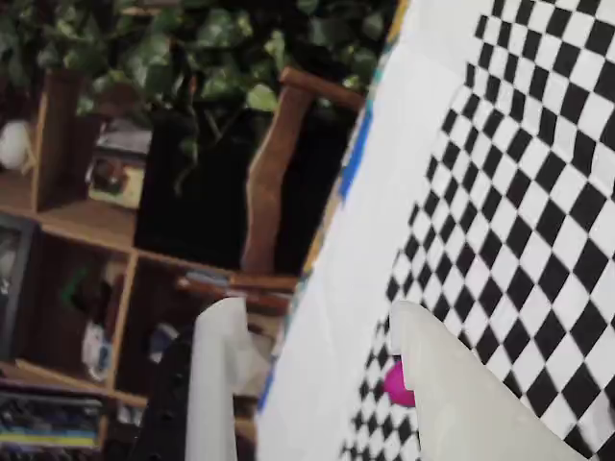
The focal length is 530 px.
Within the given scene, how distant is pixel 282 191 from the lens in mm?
878

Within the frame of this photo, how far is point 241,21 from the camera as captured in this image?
86.9 centimetres

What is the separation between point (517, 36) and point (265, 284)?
0.610 meters

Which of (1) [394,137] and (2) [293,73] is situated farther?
(2) [293,73]

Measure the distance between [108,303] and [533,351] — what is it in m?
1.321

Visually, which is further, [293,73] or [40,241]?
[40,241]

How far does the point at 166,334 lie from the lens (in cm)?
132.7

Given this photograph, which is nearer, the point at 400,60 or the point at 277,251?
the point at 400,60

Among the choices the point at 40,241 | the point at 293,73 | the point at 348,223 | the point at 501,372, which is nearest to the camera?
the point at 501,372

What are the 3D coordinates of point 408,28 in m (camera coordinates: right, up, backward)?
(0.066, 0.208, -0.516)

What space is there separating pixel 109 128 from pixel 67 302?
59.2cm

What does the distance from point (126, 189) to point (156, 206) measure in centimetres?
26.0

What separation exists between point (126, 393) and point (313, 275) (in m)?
0.994

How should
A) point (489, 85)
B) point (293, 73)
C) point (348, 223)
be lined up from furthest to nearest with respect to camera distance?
point (293, 73) > point (348, 223) > point (489, 85)

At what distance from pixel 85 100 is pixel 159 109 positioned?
0.179m

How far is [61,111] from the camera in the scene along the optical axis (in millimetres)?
1286

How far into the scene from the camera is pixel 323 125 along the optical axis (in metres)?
1.024

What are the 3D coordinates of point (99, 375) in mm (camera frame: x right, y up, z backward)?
(-718, -434, -1326)

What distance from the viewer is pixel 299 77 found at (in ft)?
2.634

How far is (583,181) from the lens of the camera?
0.232m

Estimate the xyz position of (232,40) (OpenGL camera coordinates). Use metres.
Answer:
(-0.204, 0.334, -0.879)

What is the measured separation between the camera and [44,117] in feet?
3.897

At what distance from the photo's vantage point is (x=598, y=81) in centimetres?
22.6
